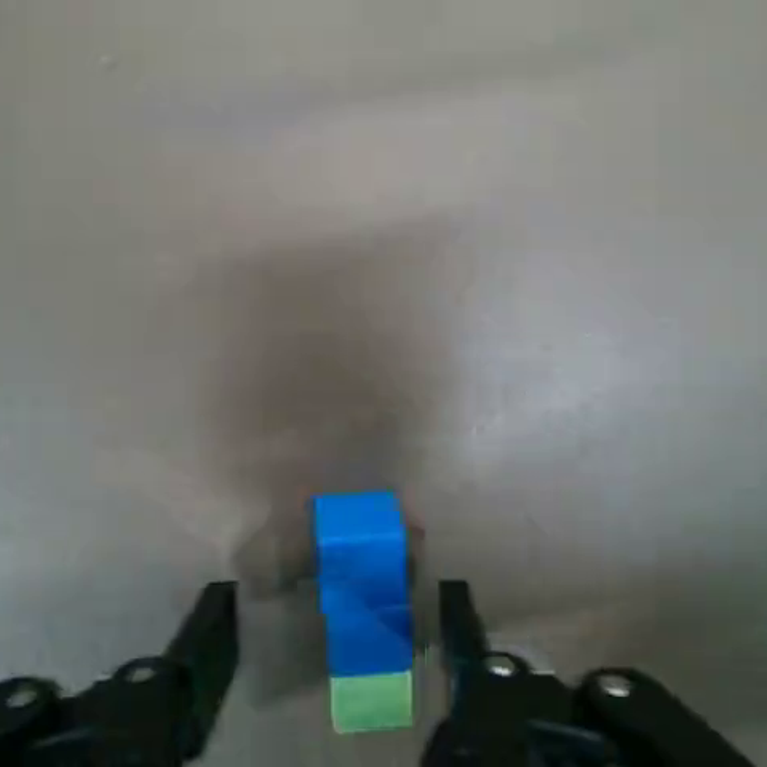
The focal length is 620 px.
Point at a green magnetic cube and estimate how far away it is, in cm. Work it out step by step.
Location: (376, 702)
Edges: (330, 706), (412, 699)
Apparent span = √((412 − 330)² + (706 − 699)²) = 82 px
Physical span ≈ 1.9 cm
Distance from the camera = focal length × physical span ÷ apparent span = 620 × 1.9 ÷ 82 = 14.4 cm
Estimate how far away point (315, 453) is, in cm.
14.7
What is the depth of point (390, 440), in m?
0.15
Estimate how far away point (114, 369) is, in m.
0.14
